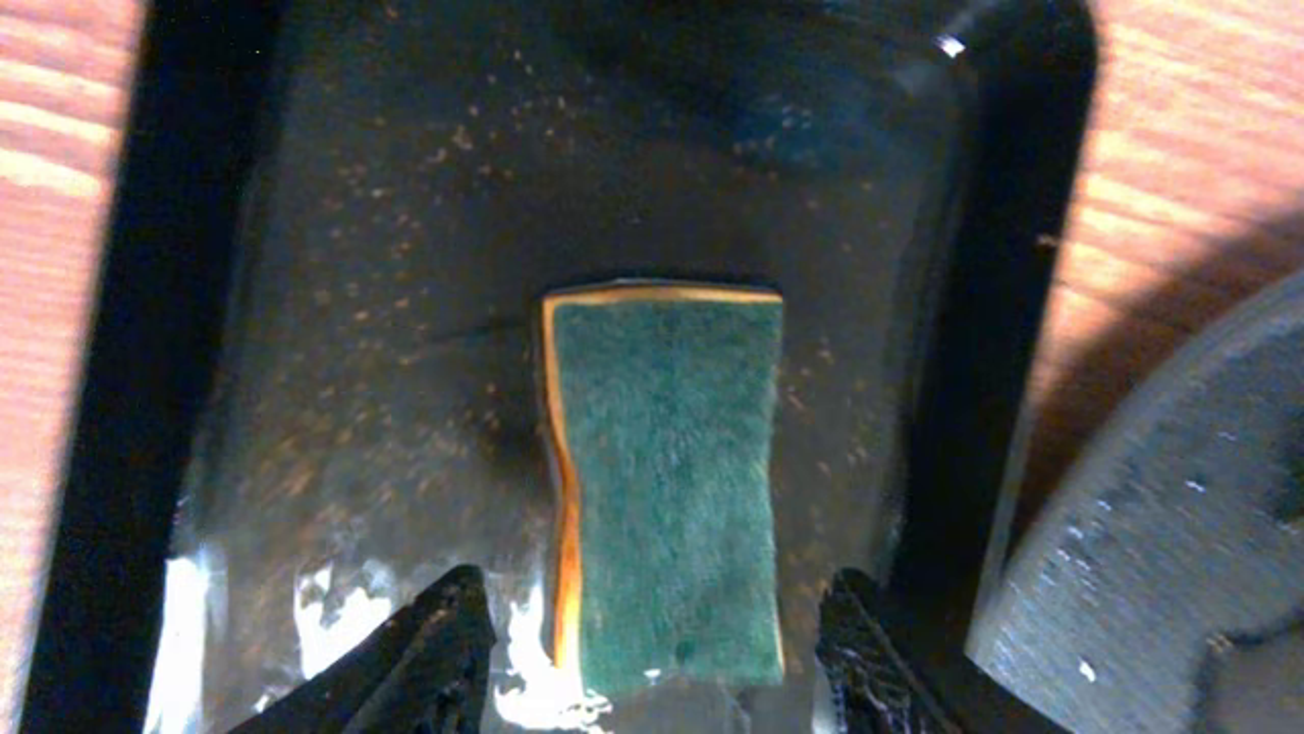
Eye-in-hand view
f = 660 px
gripper aperture needed for the sponge? Answer: 4.6 cm, roughly.
what is distance of the rectangular tray to the camera Answer: Estimated at 15.8 cm.
Along the viewing direction, how far away is the sponge? Answer: Approximately 14.3 cm.
The sponge — how long is it? Answer: close to 8.8 cm
